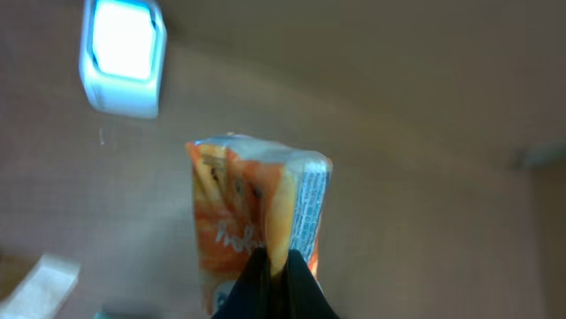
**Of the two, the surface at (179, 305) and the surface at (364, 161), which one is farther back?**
The more distant is the surface at (364, 161).

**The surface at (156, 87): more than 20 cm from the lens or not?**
yes

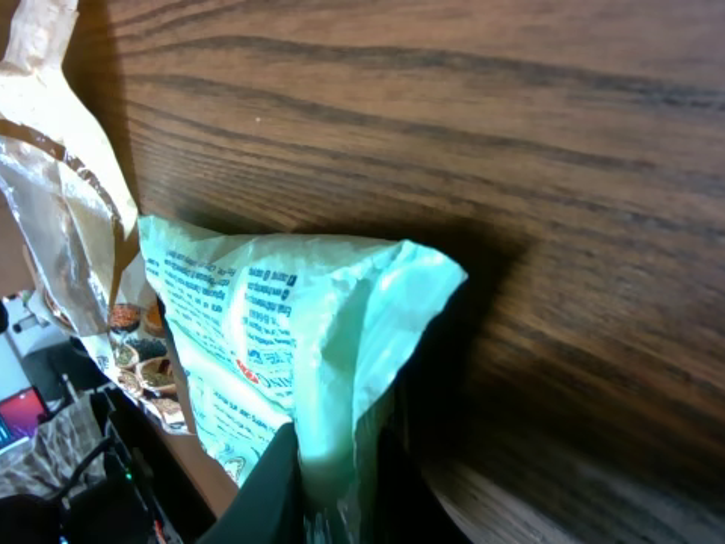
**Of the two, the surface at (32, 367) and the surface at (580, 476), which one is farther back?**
The more distant is the surface at (32, 367).

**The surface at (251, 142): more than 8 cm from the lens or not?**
yes

